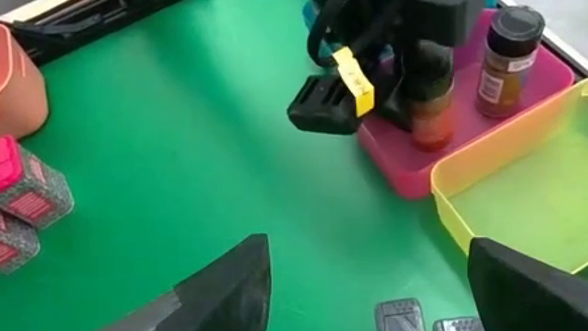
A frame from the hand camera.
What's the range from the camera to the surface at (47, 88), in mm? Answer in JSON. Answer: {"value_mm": 637}
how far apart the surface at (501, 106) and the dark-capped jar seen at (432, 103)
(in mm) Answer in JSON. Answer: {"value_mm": 111}
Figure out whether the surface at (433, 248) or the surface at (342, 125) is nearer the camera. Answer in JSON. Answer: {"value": "surface at (342, 125)"}
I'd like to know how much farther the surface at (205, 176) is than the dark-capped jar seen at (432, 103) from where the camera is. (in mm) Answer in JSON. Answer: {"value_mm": 135}
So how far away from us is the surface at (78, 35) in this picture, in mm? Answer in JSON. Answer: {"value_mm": 658}
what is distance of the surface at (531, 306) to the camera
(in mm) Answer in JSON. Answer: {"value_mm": 75}
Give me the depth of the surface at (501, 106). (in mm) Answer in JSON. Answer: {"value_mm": 413}
